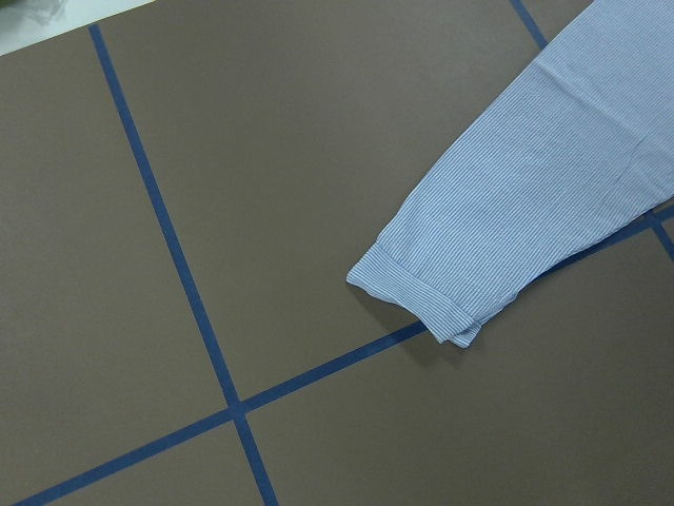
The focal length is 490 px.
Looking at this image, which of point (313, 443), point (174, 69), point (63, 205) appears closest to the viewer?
point (313, 443)

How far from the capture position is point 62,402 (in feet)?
1.289

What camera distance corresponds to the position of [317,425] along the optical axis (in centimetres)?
39.2

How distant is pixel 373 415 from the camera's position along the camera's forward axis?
0.394 metres

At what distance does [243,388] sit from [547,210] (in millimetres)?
305

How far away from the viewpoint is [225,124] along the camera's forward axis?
0.455 m

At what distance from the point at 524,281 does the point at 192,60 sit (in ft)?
1.210

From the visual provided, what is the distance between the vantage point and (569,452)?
0.389 m

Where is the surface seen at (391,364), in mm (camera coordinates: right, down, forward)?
(44, 89, 405)

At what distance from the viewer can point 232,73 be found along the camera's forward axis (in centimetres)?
46.8

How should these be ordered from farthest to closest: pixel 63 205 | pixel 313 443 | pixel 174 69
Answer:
1. pixel 174 69
2. pixel 63 205
3. pixel 313 443

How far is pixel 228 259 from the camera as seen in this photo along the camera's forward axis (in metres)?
0.424

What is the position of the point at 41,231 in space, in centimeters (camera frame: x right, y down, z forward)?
(-25.9, -2.1, 42.7)

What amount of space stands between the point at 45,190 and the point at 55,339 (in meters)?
0.135

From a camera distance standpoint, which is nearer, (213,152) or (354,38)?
(213,152)

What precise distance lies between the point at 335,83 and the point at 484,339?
0.272 m

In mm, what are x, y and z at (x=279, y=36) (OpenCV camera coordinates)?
(-57, -215, 479)

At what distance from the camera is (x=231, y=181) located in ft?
1.448

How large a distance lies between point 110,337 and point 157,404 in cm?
6.9

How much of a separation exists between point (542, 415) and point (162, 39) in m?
0.485

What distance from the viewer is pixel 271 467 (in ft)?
1.258

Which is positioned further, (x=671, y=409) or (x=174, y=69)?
(x=174, y=69)

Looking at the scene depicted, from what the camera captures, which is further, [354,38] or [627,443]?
[354,38]
